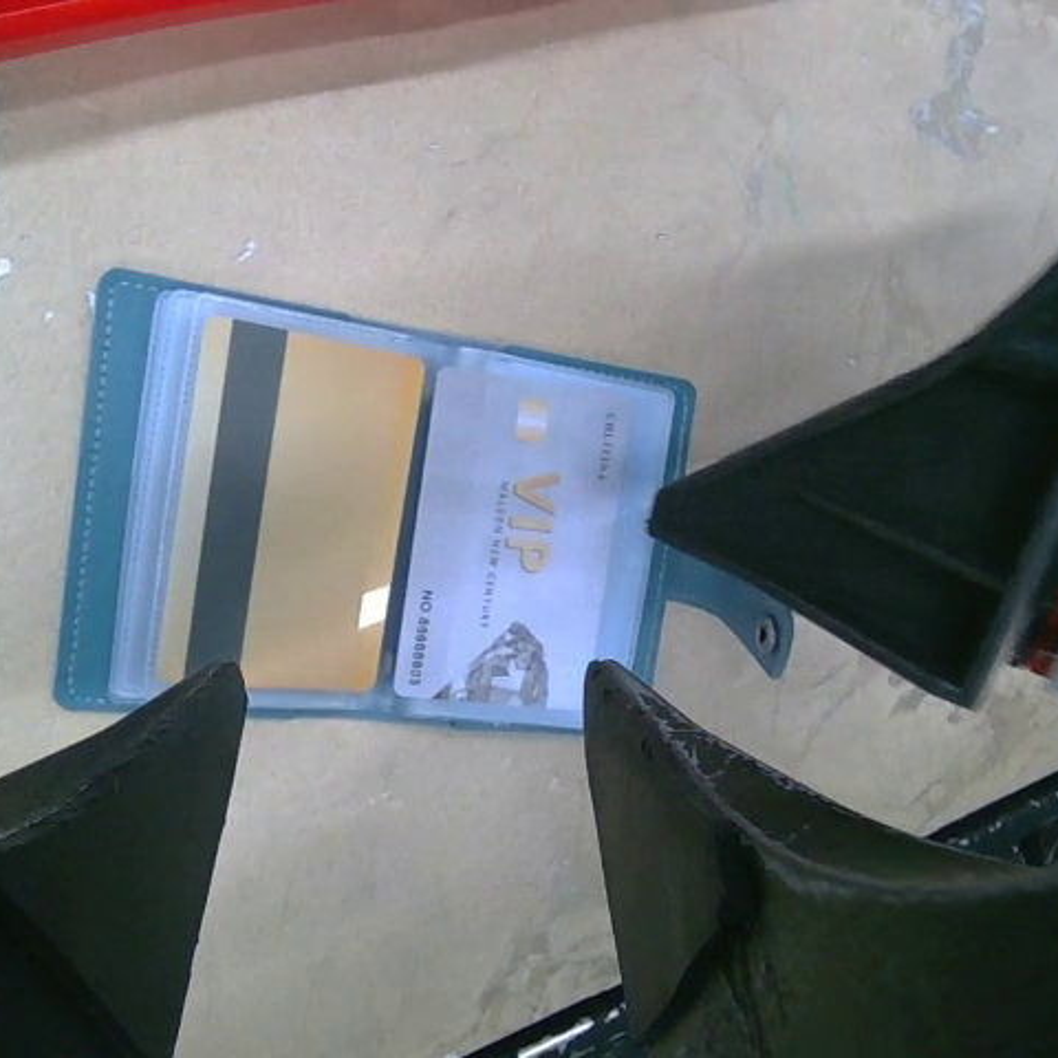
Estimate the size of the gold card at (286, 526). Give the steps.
Actual size ≈ 8.4 cm
Edges: (261, 685), (317, 337)
Size in the image = √((317 − 261)² + (685 − 337)²) = 352 px
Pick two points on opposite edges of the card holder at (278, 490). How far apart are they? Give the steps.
Actual size ≈ 15.2 cm
Edges: (79, 486), (664, 549)
Size in the image = √((664 − 79)² + (549 − 486)²) = 588 px
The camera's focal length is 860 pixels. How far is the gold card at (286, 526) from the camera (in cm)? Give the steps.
Depth = focal length × actual size ÷ size in the image = 860 × 8.4 ÷ 352 = 20.5 cm
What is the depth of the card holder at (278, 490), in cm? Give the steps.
Depth = focal length × actual size ÷ size in the image = 860 × 15.2 ÷ 588 = 22.2 cm
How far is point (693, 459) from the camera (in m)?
0.259
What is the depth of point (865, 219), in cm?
27.0
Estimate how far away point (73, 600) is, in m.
0.201
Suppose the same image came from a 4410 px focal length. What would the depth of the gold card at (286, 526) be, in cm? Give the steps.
Depth = focal length × actual size ÷ size in the image = 4410 × 8.4 ÷ 352 = 105.2 cm
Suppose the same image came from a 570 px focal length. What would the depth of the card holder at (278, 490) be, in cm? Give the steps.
Depth = focal length × actual size ÷ size in the image = 570 × 15.2 ÷ 588 = 14.7 cm
